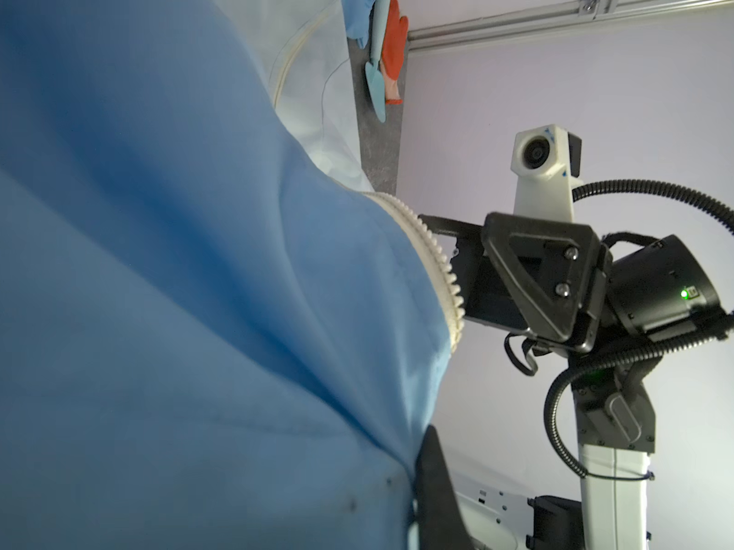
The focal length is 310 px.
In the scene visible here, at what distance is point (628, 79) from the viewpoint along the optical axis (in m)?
0.535

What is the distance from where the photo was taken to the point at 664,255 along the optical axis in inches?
7.08

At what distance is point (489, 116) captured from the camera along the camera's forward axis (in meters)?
0.660

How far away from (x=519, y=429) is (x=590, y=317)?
645mm

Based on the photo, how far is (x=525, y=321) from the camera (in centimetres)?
15.6

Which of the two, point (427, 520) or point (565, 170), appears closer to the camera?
point (427, 520)

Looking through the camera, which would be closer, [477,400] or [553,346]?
[553,346]

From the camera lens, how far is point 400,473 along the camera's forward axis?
0.255 feet

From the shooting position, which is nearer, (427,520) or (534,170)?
(427,520)

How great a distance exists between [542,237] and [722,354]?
0.673 m

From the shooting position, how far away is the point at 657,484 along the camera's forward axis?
1.838ft

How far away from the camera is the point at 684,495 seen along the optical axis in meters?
0.542

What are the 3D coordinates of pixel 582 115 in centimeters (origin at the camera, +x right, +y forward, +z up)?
(43.4, 57.6, 30.1)

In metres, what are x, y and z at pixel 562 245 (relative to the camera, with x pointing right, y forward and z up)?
(0.103, 0.153, 0.014)

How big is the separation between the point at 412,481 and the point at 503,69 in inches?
30.83

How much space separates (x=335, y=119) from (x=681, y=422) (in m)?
0.802

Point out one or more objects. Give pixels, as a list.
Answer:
- zipper teeth (453,290)

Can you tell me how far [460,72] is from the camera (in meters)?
0.680
